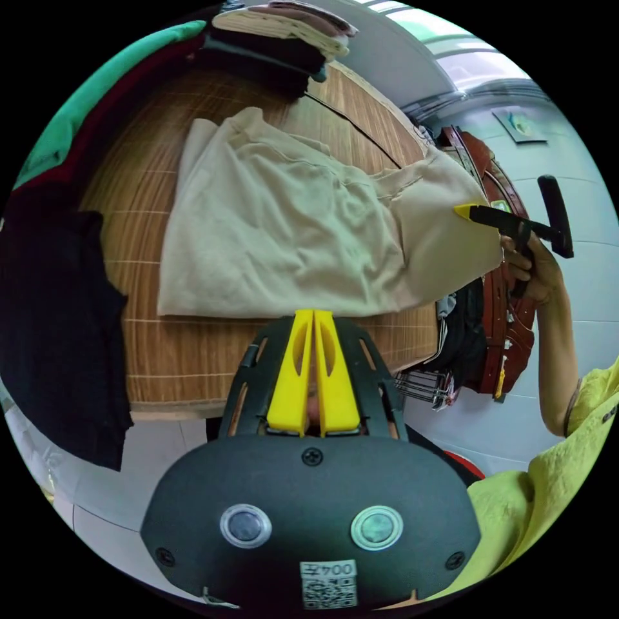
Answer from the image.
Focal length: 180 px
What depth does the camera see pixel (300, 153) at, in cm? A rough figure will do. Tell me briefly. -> Pixel (300, 153) appears at a camera distance of 51 centimeters.
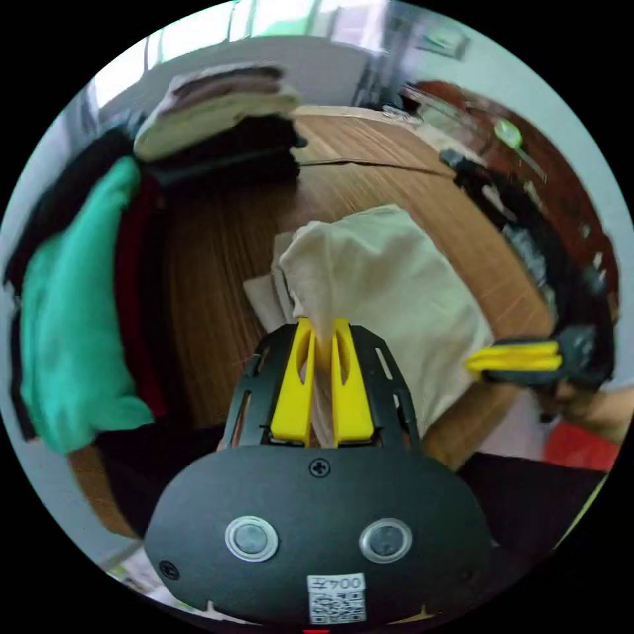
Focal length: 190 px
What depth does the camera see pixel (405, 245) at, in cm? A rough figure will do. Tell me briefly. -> Pixel (405, 245) appears at a camera distance of 59 centimeters.
